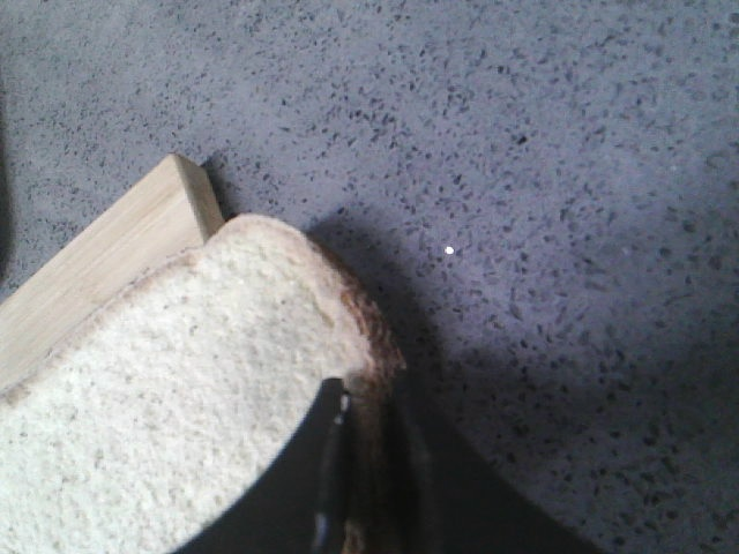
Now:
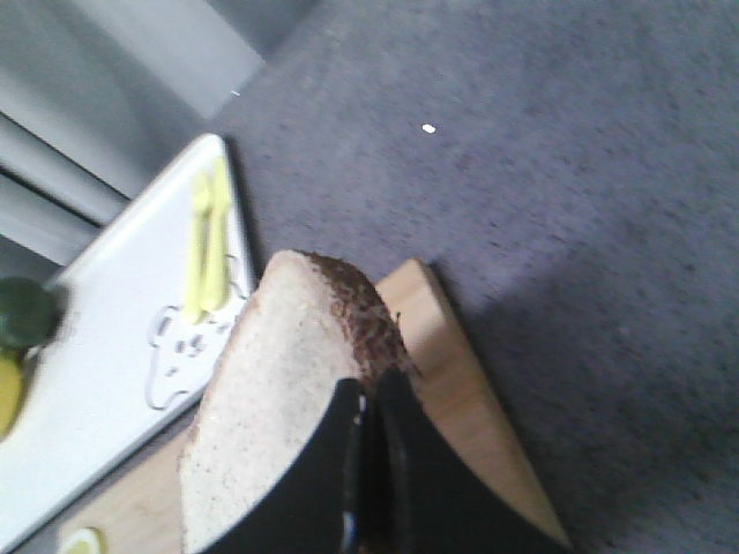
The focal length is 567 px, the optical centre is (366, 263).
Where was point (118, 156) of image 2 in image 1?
out of view
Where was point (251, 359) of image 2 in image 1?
moved
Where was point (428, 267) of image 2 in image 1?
[200, 167]
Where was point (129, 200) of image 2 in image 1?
out of view
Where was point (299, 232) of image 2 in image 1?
[53, 134]
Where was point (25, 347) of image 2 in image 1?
out of view
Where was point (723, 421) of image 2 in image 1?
[556, 353]
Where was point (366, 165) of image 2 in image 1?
[137, 38]
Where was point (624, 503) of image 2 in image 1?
hidden
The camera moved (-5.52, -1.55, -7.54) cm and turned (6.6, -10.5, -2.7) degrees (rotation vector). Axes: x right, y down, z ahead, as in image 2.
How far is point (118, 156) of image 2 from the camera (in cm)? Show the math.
Match in image 1: out of view, so can't triangulate
Depth ~ 61.4 cm
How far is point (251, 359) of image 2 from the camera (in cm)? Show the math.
Match in image 1: it moved, so can't triangulate
Depth ~ 18.4 cm
